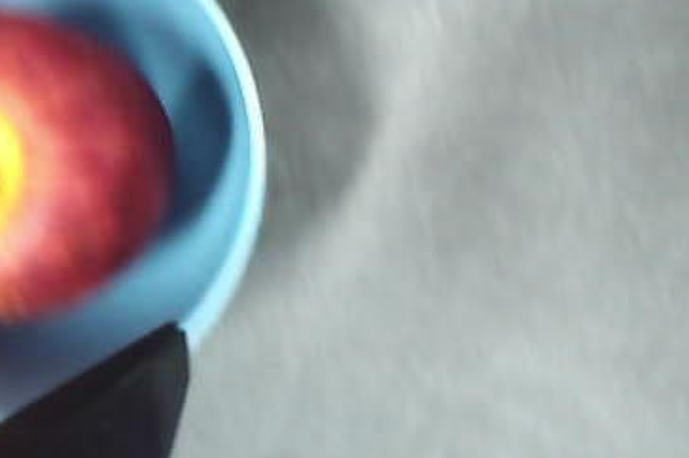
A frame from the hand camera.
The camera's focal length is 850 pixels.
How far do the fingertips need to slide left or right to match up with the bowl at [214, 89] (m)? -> left 0.062 meters
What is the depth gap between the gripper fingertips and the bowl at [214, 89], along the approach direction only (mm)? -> approximately 113 millimeters
